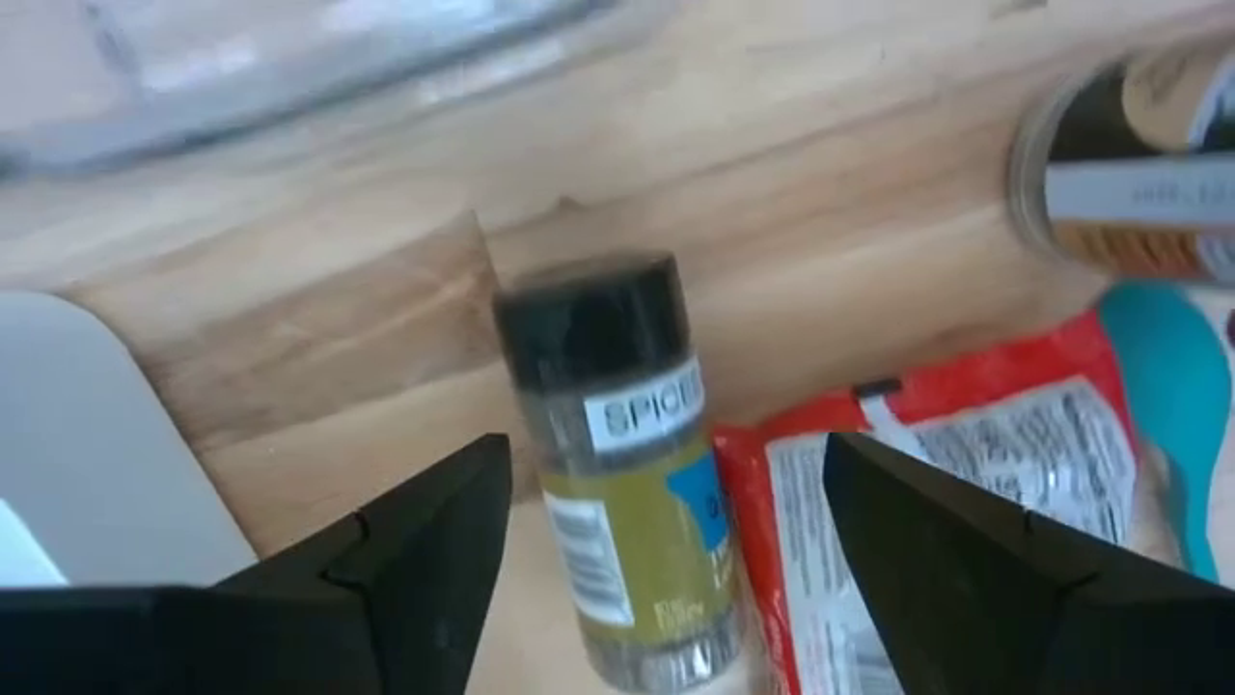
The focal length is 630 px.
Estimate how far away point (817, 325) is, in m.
0.181
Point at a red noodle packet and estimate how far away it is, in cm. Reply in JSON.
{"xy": [1023, 444], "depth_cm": 16.1}
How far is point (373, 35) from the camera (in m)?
0.152
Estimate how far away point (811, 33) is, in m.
0.162
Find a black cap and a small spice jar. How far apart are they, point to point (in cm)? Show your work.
Black cap: pixel (587, 331), depth ≈ 13.2 cm
Small spice jar: pixel (622, 481), depth ≈ 13.8 cm
Offset in the image plane ≈ 3.4 cm
Depth offset = 13.8 - 13.2 = 0.6 cm
Straight-line distance = √(offset in the image plane² + depth offset²) = √(3.4² + 0.6²) = 3.5 cm
